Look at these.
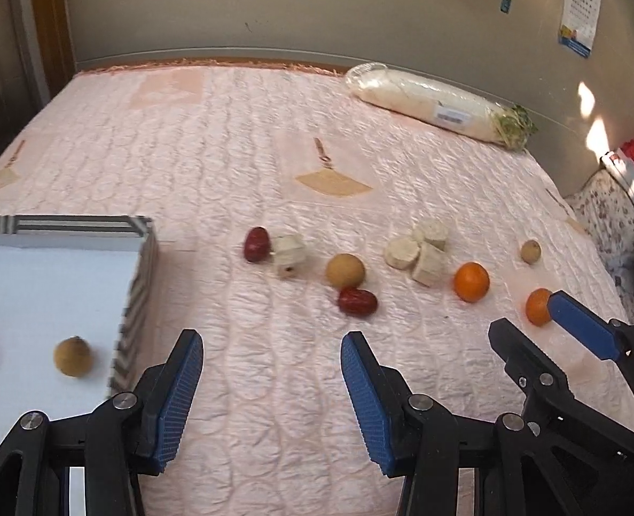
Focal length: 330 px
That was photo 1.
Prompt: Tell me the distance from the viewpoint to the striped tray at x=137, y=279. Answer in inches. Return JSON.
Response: {"estimate_in": 7}

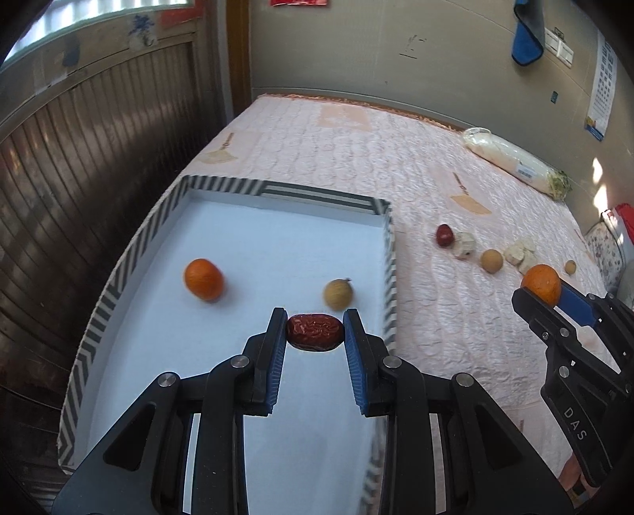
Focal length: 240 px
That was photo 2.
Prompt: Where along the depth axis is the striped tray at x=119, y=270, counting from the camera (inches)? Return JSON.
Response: {"estimate_in": 6}

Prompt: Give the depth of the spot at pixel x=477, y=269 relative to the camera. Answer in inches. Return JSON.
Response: {"estimate_in": 9}

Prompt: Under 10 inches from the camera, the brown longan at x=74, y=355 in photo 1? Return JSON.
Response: {"estimate": true}

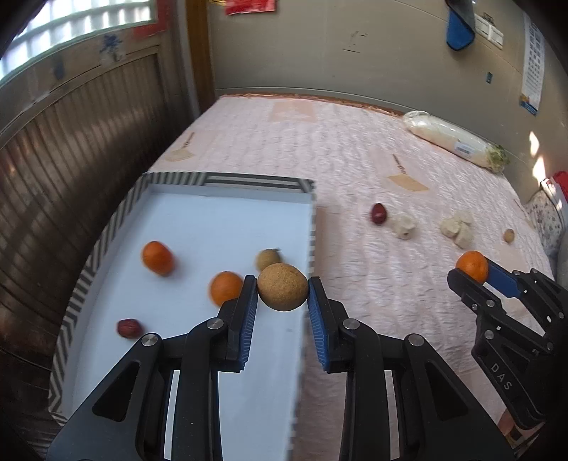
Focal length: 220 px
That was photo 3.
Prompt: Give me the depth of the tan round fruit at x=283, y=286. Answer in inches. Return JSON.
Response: {"estimate_in": 4}

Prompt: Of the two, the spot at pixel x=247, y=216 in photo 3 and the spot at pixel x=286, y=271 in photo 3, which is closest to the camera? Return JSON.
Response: {"estimate": "spot at pixel x=286, y=271 in photo 3"}

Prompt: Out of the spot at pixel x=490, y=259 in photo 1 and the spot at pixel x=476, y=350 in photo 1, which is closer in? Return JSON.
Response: {"estimate": "spot at pixel x=476, y=350 in photo 1"}

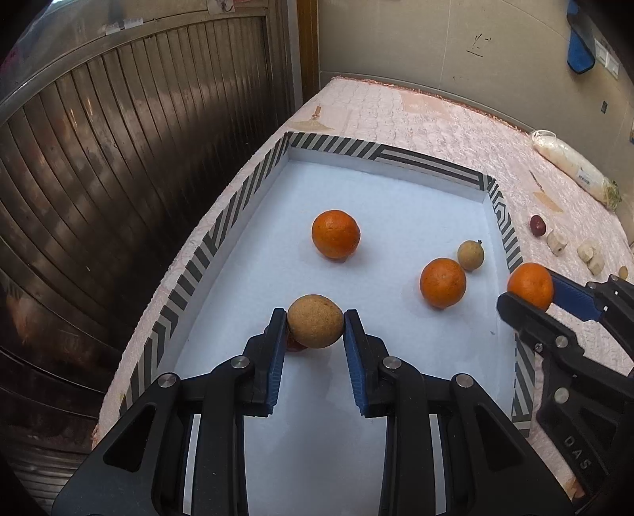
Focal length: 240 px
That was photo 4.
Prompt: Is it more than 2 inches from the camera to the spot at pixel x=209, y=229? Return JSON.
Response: {"estimate": true}

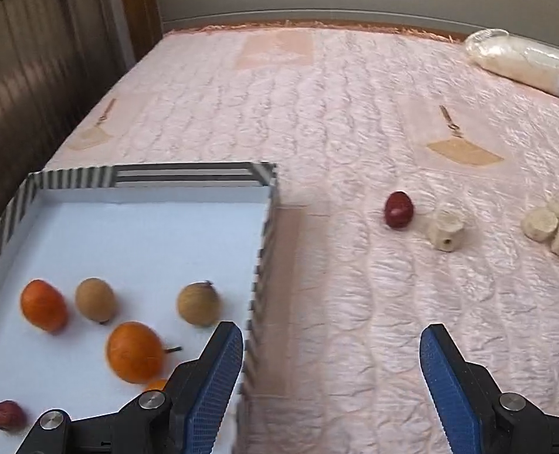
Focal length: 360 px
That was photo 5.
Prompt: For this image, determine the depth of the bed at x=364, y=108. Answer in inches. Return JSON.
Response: {"estimate_in": 13}

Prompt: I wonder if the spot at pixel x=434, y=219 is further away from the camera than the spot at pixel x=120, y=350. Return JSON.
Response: {"estimate": true}

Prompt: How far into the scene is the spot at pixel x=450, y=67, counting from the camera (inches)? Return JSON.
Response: {"estimate_in": 16}

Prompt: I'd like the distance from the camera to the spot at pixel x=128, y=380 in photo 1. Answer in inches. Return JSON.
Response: {"estimate_in": 6}

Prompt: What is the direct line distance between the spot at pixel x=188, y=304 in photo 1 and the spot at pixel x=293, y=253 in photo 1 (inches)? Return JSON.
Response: {"estimate_in": 3}

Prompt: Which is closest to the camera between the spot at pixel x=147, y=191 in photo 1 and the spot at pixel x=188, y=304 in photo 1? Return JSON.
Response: {"estimate": "spot at pixel x=188, y=304 in photo 1"}

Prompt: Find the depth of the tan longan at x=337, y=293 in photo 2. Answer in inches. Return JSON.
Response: {"estimate_in": 7}

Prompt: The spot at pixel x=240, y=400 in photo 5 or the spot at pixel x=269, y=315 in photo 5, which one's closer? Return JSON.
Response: {"estimate": "spot at pixel x=240, y=400 in photo 5"}

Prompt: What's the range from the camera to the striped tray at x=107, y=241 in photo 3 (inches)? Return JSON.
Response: {"estimate_in": 7}

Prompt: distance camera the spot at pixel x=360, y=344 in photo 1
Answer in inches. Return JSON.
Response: {"estimate_in": 4}

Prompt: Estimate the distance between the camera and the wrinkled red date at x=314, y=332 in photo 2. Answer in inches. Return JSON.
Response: {"estimate_in": 4}

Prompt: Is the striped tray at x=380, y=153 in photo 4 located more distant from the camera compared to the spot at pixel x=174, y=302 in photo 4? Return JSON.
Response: {"estimate": true}

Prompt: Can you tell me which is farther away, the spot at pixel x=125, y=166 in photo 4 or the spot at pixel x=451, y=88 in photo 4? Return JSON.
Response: {"estimate": "spot at pixel x=451, y=88 in photo 4"}

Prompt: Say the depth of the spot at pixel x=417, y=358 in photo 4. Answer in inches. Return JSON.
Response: {"estimate_in": 5}

